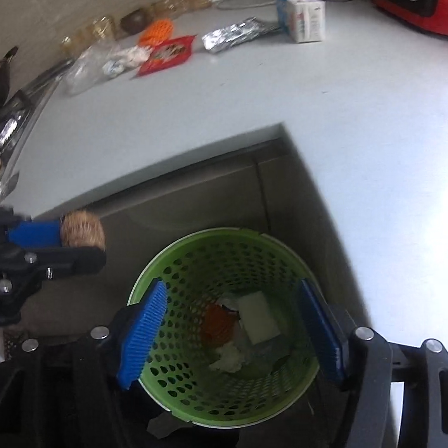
Which way could the brown hairy round husk slide in the image and risk hitting the white block at [258, 316], right or left?
=> right
To widen the gap between the white block at [258, 316] and the brown hairy round husk by moving only the brown hairy round husk, should it be shoved right or left in the image?
=> left
Sliding a ruler held flat across the picture from its top edge downward, which of the white block at [258, 316] or the brown hairy round husk does the ruler reach first?
=> the brown hairy round husk
